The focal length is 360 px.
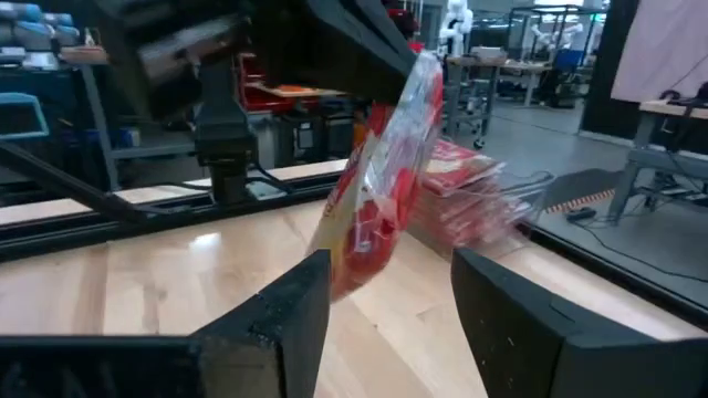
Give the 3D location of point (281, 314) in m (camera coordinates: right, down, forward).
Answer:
(-0.014, 0.021, 0.066)

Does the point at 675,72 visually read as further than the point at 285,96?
Yes

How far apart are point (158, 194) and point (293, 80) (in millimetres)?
501

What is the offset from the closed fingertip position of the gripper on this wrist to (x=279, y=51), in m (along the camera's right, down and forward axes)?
(-0.046, -0.087, 0.055)

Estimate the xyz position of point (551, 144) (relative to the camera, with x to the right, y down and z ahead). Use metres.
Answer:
(2.373, -0.697, 4.362)

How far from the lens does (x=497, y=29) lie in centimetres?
516.8

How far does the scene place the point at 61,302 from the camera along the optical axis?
37.1 cm

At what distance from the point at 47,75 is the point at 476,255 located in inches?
100.37

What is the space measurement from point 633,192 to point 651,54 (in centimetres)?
293.4

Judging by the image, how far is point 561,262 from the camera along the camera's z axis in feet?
1.559

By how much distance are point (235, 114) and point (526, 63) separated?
590.5 centimetres

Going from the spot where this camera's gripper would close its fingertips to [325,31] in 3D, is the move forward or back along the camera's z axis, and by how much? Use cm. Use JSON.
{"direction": "forward", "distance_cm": 4.7}

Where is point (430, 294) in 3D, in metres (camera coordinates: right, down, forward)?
(0.083, 0.105, 0.405)

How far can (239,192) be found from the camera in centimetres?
56.2

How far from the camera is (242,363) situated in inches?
1.77

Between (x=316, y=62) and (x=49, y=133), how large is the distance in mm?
2565

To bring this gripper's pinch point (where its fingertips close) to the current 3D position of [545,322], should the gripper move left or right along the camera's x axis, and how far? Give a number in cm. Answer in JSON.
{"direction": "right", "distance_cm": 2.3}

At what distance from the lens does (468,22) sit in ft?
10.871

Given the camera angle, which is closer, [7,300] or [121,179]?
[7,300]

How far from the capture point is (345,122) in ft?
9.742

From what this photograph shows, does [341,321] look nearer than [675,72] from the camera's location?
Yes

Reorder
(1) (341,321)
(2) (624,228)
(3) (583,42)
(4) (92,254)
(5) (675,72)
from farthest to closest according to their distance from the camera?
(3) (583,42) > (5) (675,72) > (2) (624,228) > (4) (92,254) > (1) (341,321)

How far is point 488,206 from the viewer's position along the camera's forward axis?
45.7cm

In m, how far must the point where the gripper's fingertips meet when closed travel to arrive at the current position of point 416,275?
0.341

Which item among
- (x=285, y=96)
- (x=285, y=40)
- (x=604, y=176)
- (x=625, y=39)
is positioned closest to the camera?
(x=285, y=40)

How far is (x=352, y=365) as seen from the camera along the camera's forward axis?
314mm

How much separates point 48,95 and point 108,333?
2273 millimetres
